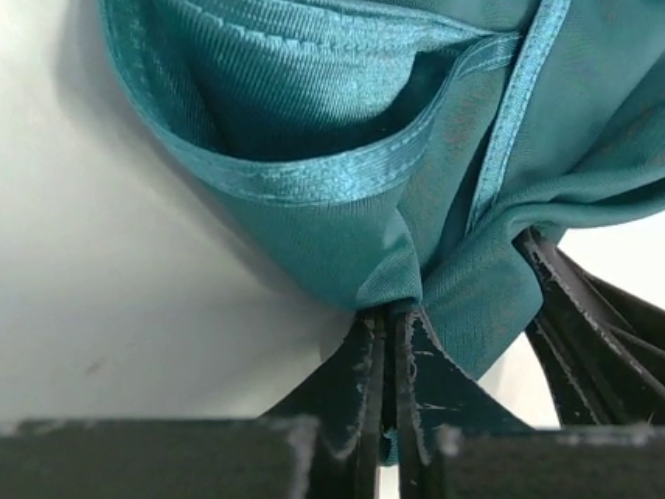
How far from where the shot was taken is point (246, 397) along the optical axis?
138 mm

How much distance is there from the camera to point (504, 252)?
0.163 m

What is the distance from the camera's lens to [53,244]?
9.6cm

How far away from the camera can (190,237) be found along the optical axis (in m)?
0.113

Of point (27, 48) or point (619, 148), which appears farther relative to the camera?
point (619, 148)

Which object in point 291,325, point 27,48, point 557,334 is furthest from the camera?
point 557,334

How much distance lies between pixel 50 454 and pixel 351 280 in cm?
9.6

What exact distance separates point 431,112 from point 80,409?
8.8cm

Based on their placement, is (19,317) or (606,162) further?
(606,162)

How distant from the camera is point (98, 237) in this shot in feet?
0.332

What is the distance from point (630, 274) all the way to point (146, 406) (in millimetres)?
310

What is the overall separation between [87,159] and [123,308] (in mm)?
27

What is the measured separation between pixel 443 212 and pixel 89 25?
0.314 feet

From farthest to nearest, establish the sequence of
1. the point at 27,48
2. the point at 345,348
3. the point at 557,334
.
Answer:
1. the point at 557,334
2. the point at 345,348
3. the point at 27,48

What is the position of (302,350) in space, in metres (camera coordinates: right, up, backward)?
(-0.007, -0.024, -0.147)

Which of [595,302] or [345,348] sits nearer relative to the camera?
[345,348]

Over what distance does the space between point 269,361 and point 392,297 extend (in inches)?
1.24

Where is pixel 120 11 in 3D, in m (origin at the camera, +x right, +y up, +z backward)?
(-0.030, 0.034, -0.090)

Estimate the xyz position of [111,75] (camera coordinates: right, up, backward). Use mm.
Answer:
(-33, 26, -94)

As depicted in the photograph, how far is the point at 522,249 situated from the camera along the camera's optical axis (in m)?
0.170

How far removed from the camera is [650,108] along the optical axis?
19.6 cm

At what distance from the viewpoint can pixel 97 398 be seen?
11.1cm

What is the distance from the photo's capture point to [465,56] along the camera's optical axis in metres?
0.142
